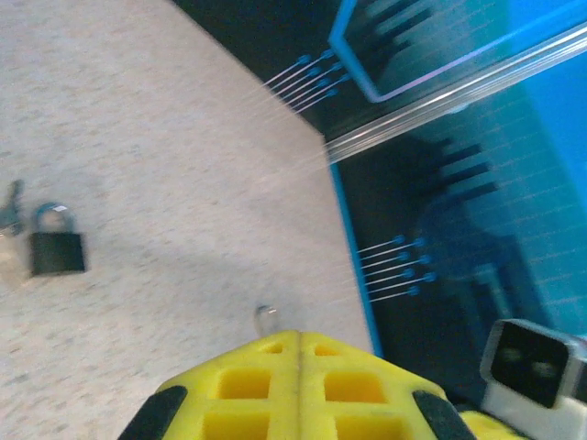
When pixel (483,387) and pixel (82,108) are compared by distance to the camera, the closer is pixel (82,108).
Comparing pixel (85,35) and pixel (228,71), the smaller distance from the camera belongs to pixel (85,35).
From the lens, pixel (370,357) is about 75 mm away.
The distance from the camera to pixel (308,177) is 682 mm.
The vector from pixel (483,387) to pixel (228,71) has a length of 682 mm.
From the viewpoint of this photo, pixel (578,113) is 636 mm away.
